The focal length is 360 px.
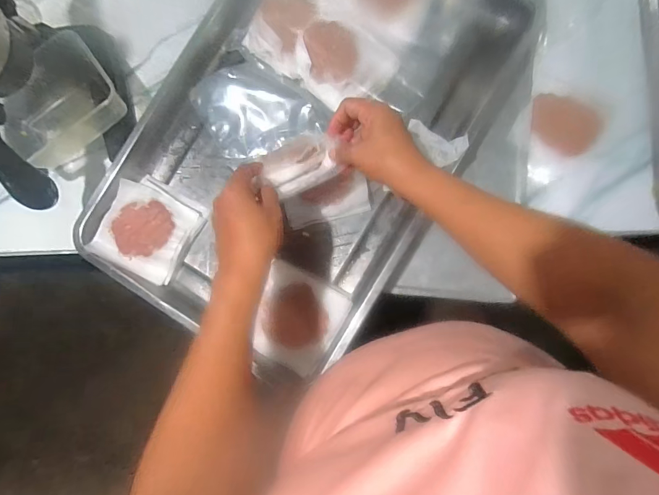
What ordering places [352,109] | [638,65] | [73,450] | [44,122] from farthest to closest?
[73,450] → [44,122] → [638,65] → [352,109]

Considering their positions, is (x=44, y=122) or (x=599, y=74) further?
(x=44, y=122)

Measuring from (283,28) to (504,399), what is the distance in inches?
19.95

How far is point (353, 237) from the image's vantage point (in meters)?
0.498

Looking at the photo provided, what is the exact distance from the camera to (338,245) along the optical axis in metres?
0.497

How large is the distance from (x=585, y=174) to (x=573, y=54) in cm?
16.9

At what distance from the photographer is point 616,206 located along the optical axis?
0.482 m

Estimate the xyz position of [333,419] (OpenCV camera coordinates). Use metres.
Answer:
(0.003, 0.122, 0.258)

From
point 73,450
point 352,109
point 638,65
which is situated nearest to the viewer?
point 352,109

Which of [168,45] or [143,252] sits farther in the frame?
[168,45]

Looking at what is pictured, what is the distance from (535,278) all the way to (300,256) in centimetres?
29.0

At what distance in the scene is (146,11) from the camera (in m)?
0.577

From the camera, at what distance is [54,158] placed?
545 millimetres

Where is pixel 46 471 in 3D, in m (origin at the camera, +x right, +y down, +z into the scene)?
(-1.054, 0.833, 1.348)

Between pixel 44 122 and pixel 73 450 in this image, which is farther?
pixel 73 450

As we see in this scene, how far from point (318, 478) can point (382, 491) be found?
35mm

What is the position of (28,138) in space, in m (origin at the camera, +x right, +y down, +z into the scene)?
(-0.437, -0.158, 0.526)

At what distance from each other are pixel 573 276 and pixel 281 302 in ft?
1.060

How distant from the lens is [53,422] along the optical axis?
1468 millimetres

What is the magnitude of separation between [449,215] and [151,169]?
1.427 ft

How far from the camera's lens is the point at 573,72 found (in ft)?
1.647

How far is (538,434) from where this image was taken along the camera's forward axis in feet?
0.518

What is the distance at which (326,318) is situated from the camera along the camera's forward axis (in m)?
0.476
